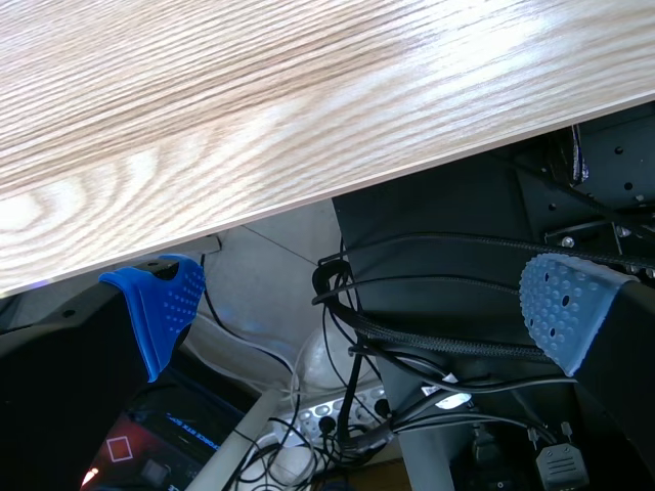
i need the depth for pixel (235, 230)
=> 85.3 centimeters.
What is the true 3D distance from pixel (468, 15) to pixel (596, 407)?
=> 34.0 centimeters.
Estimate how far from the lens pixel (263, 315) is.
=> 85.6 centimeters.
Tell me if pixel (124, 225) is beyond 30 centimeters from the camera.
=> No.
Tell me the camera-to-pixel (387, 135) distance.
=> 13.6 centimeters.
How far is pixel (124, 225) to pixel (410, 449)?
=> 32.8 centimeters.
